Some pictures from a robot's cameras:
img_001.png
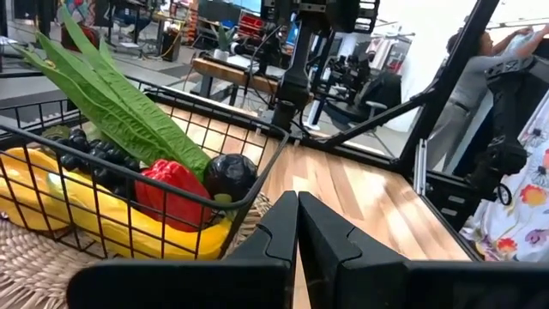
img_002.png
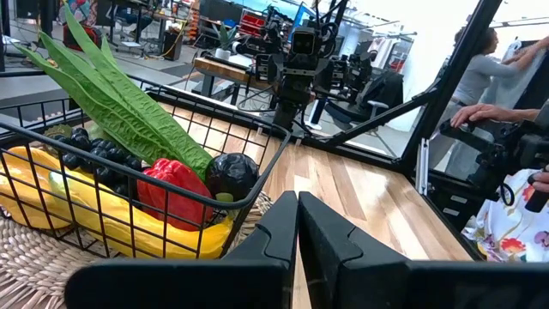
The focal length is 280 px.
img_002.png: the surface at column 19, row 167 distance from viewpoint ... 259 mm
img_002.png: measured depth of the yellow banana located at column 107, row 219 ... 251 mm
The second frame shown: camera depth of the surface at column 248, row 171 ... 316 mm
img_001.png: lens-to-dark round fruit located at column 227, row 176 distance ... 303 mm
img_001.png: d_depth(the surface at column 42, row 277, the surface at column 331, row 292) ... 168 mm
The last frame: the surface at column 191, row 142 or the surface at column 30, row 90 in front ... the surface at column 191, row 142
